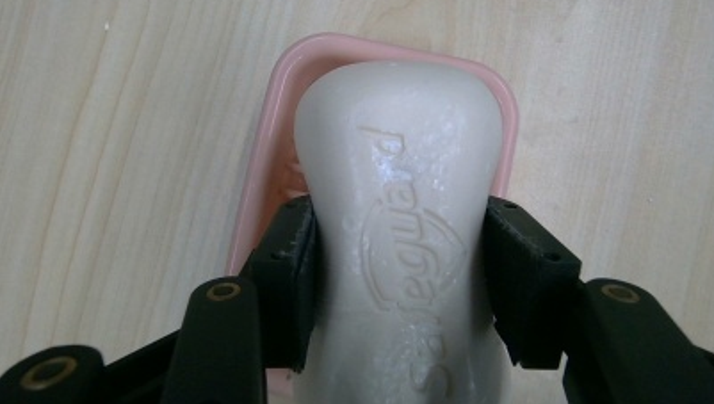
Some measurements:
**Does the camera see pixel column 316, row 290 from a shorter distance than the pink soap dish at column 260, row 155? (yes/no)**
Yes

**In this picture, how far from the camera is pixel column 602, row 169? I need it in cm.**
~16 centimetres

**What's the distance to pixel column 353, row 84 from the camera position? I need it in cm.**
~8 centimetres

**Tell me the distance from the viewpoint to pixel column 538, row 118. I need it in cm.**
~16 centimetres

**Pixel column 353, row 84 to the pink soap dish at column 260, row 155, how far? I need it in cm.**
~6 centimetres

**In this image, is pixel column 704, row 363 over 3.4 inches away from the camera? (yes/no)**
No

